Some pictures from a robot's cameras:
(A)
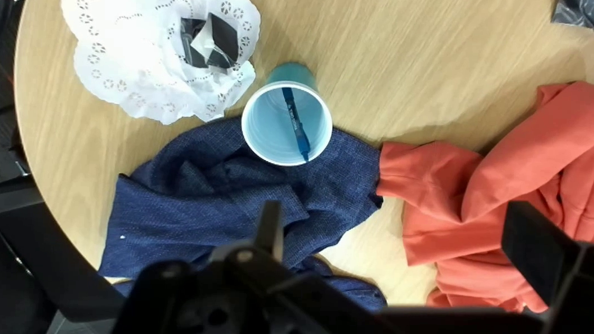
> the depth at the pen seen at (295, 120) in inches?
18.8
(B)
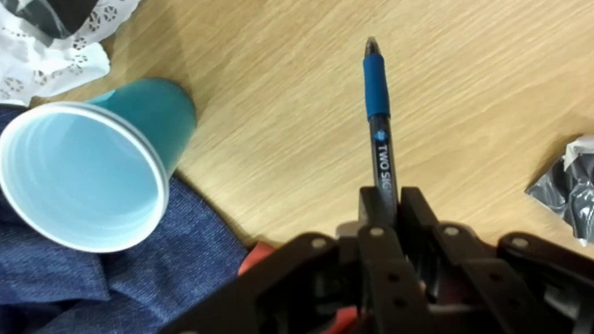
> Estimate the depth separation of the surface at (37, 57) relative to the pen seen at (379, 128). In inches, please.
6.3
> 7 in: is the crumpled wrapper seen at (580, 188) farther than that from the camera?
Yes
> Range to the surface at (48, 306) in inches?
17.2
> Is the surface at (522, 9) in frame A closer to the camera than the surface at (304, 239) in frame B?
No
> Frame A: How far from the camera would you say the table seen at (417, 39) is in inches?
20.3
